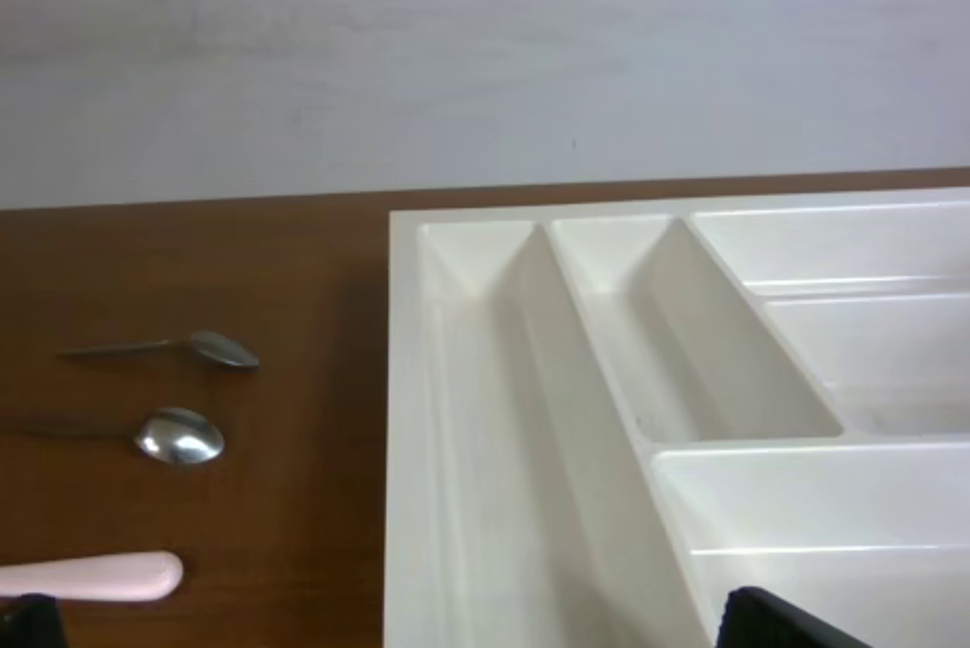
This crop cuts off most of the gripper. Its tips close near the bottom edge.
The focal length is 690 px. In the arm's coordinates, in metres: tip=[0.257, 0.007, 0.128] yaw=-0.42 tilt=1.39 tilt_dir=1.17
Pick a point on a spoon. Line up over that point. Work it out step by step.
Spoon: pixel (213, 347)
Spot straight below the gripper: below the image
Gap right in the image ≈ -0.112 m
Gap up in the image ≈ 0.270 m
Image right, in the arm's axes = (cos(yaw), sin(yaw)) = (cos(-0.42), sin(-0.42)) = (0.913, -0.408)
Image up, in the arm's axes = (-sin(yaw), cos(yaw)) = (0.408, 0.913)
Move = gap right · image right + gap up · image up = -0.112 · (0.913, -0.408) + 0.270 · (0.408, 0.913) = (0.008, 0.292) m
New position = tip + move = (0.257, 0.007) + (0.008, 0.292) = (0.265, 0.299) m
Distance to move = √(0.008² + 0.292²) = 0.292 m
Lined up to begin with (within 0.02 m)? 0.292 ≥ 0.02, so no
